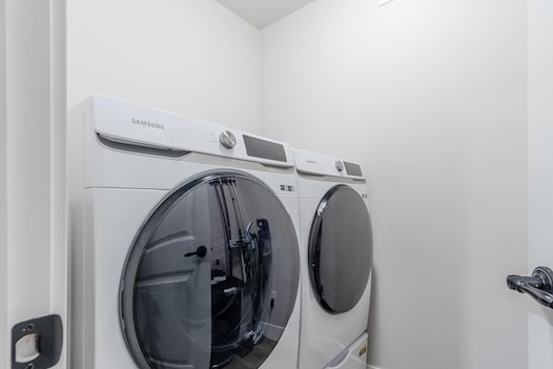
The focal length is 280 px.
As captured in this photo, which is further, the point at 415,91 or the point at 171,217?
the point at 415,91

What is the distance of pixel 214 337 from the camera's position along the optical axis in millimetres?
741

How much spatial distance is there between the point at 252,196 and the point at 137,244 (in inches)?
13.5

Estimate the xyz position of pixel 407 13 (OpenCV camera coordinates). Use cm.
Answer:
(71, -93, 150)

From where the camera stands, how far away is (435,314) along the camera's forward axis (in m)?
1.39

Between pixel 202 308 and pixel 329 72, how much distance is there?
1612 mm

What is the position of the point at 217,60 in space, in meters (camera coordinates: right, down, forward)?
(-0.40, -0.83, 1.89)

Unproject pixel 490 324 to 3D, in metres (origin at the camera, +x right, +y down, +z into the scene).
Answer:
(0.95, 0.62, 1.24)

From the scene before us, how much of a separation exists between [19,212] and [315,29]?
1.99 meters

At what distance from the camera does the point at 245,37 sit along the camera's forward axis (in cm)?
211

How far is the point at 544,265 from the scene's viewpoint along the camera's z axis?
0.60 m

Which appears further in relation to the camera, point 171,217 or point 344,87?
point 344,87

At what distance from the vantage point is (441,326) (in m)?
1.37

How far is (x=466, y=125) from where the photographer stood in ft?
4.34

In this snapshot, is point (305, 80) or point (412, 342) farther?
point (305, 80)

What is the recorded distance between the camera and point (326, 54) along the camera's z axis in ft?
6.03

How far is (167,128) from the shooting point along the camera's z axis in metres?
0.70

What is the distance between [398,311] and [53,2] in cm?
174

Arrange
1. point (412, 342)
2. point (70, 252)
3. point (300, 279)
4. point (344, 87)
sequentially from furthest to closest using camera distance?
1. point (344, 87)
2. point (412, 342)
3. point (300, 279)
4. point (70, 252)

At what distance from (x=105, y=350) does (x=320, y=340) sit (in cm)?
79

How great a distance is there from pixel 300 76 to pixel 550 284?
1.75m

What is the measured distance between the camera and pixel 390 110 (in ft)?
5.11

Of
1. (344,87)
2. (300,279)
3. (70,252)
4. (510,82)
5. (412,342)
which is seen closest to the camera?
(70,252)
